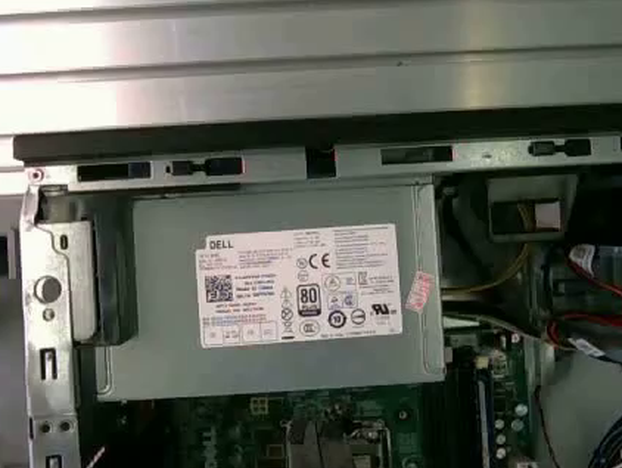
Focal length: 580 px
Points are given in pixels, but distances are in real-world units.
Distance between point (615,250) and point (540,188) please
about 0.097 metres

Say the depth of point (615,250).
about 0.301 metres

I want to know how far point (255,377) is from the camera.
about 0.222 metres

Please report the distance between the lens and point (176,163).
about 0.209 metres

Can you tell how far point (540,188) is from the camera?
about 0.233 metres

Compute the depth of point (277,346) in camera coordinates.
about 0.223 metres

